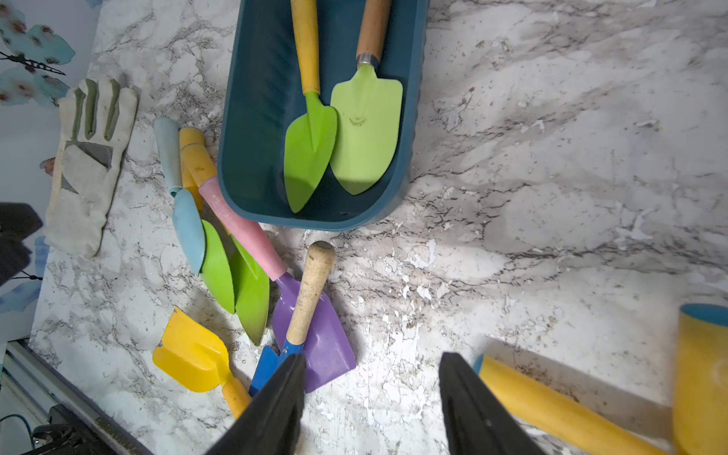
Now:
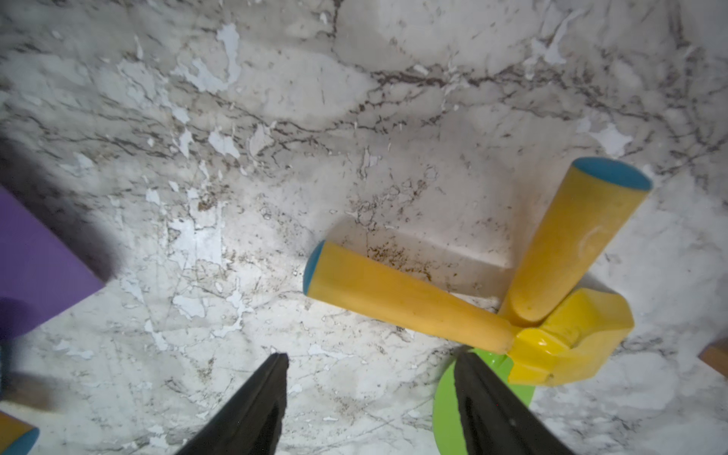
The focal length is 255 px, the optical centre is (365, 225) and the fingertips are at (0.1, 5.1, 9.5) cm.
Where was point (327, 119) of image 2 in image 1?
[481, 278]
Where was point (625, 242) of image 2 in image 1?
out of view
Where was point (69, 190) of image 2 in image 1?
[351, 313]
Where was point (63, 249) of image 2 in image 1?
[347, 342]
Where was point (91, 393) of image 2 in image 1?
[323, 449]
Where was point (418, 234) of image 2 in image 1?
[557, 358]
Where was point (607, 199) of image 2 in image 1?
[719, 337]
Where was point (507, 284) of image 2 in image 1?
[670, 423]
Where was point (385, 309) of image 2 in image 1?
[536, 413]
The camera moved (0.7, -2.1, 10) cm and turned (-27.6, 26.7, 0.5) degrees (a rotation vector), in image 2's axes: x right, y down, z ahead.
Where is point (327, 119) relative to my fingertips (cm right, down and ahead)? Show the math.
In image 1: (481, 278)
Lens distortion: small, but non-square pixels can throw off triangulation
Estimated depth ≈ 10.8 cm
Right of the camera ≈ -1.6 cm
Down from the camera ≈ -4.2 cm
Offset = (right, down, depth) - fingertips = (-1.6, -4.2, 10.8) - (0.1, 5.1, 9.5) = (-1.7, -9.3, 1.3) cm
If I closed now, would that point be between the fingertips? no
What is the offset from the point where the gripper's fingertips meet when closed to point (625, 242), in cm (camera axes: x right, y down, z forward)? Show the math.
In image 1: out of view, so can't triangulate
Estimated depth ≈ 14.5 cm
Right of the camera = (x - centre x) · depth / focal length = (625 - 365) · 14.5 / 255 = 14.8 cm
Down from the camera = (y - centre y) · depth / focal length = (242 - 225) · 14.5 / 255 = 1.0 cm
Offset = (right, down, depth) - fingertips = (14.8, 1.0, 14.5) - (0.1, 5.1, 9.5) = (14.7, -4.1, 5.0) cm
If I closed now, would that point be between the fingertips? no
